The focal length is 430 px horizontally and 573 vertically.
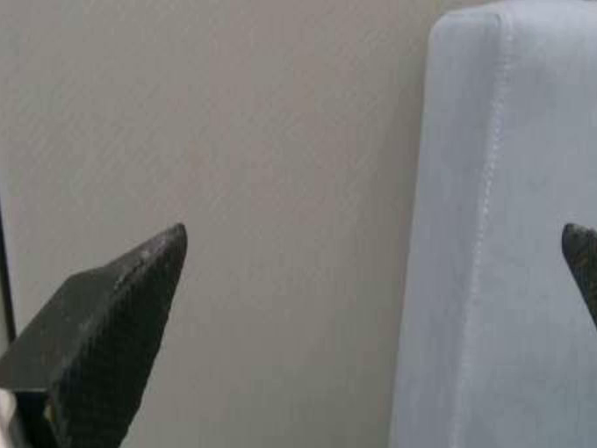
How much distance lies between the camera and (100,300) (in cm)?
8.8

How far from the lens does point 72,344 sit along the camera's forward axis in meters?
0.078

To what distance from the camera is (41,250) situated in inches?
12.72

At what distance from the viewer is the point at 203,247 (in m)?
0.338

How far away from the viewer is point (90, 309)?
3.37 inches

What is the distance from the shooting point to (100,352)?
0.082 m

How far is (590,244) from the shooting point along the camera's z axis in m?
0.100

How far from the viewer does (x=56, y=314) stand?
0.282 ft

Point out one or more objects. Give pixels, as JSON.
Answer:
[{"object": "blue sofa", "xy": [582, 205]}]
